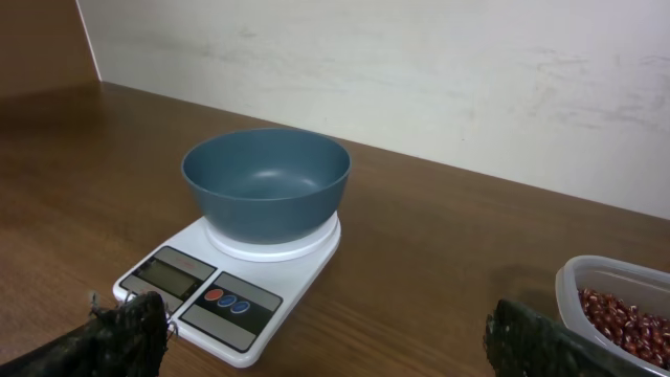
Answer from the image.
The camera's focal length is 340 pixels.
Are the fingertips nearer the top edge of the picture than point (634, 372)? Yes.
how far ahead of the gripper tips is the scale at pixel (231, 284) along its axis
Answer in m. 0.168 m.
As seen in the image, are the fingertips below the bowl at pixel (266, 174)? Yes.
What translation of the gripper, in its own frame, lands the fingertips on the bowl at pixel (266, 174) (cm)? Left 8.4 cm; down 8.9 cm; forward 32.0 cm.
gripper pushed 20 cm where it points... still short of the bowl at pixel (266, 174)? Yes.
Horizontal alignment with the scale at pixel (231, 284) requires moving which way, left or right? Left.
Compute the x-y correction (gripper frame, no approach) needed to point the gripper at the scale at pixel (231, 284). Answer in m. Left 0.091 m; down 0.134 m.
